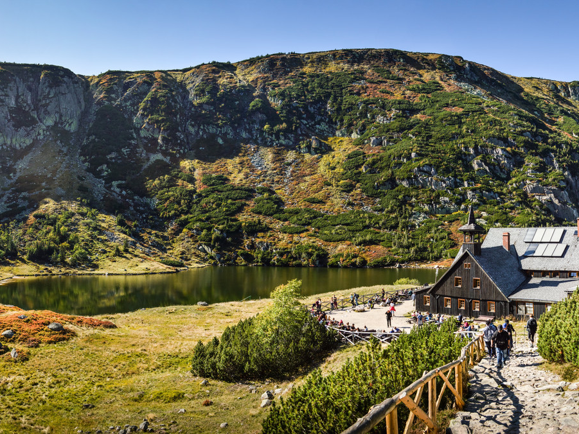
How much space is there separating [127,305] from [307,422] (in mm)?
66904

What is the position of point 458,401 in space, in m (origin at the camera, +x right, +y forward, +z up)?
(5.24, 12.19, -5.75)

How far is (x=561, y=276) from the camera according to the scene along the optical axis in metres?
44.7

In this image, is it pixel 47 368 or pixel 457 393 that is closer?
pixel 457 393

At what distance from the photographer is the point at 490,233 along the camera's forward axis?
2057 inches

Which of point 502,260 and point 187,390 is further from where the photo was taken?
point 502,260

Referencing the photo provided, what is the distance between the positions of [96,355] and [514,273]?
45735mm

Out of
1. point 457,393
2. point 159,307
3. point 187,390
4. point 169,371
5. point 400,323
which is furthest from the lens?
point 159,307

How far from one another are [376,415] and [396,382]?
7.46 metres

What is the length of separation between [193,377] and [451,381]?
2361cm

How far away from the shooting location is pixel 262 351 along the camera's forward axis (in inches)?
1204

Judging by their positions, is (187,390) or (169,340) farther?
(169,340)

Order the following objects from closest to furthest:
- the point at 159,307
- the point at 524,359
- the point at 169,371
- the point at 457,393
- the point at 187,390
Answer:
the point at 457,393, the point at 524,359, the point at 187,390, the point at 169,371, the point at 159,307

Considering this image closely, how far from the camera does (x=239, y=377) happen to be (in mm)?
31005

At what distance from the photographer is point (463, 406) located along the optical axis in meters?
12.5

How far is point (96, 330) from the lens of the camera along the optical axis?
44.9 m

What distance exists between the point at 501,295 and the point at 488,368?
26413mm

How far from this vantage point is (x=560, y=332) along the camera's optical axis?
625 inches

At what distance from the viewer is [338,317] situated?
46845 mm

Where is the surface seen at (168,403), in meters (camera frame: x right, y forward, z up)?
(-8.20, 26.04, -12.61)

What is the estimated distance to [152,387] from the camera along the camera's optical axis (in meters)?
29.4

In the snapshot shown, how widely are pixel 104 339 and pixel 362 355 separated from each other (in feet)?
118

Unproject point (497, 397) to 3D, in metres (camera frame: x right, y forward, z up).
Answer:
(7.08, 13.43, -6.19)
